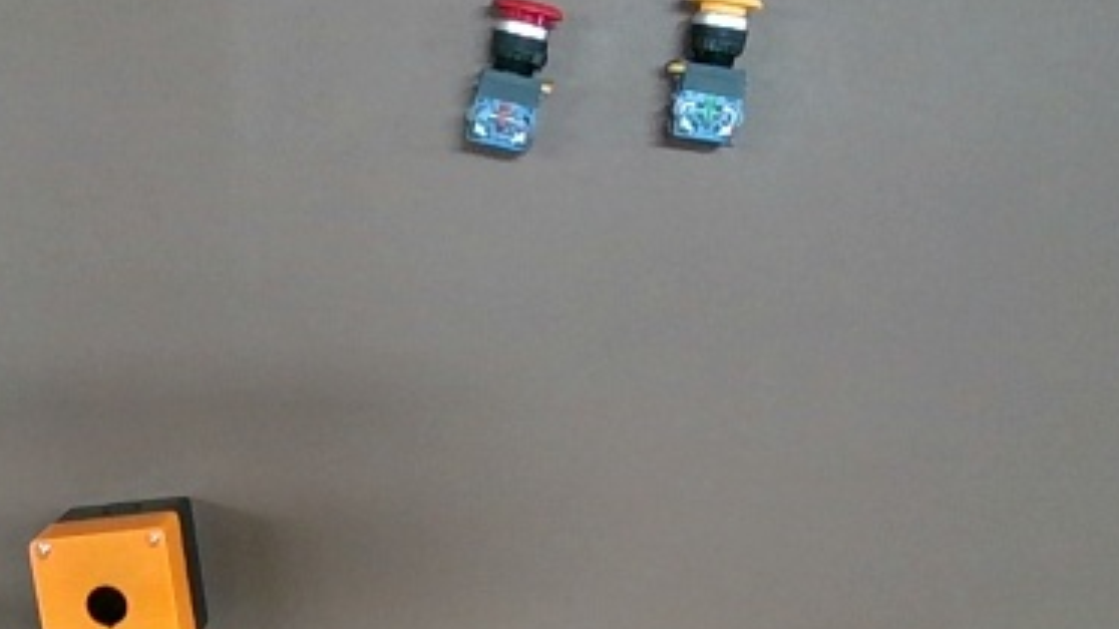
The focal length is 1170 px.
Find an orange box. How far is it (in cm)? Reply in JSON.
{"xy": [115, 570], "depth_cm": 60.0}
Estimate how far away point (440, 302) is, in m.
0.642
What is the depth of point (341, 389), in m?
0.650
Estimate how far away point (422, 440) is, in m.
0.653
